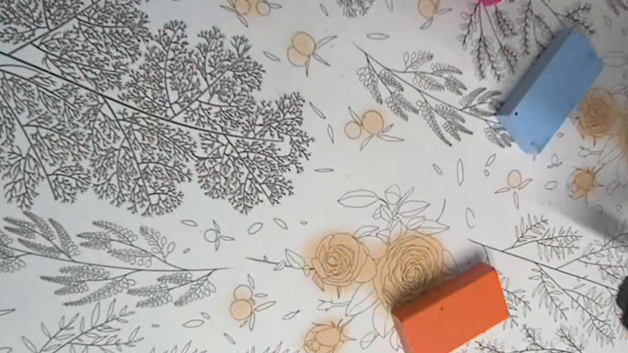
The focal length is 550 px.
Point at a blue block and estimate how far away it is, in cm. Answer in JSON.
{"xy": [564, 72], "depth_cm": 29.3}
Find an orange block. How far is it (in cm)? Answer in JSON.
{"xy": [461, 309], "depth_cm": 29.2}
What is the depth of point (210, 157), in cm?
24.8
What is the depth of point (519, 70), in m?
0.30
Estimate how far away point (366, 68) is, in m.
0.27
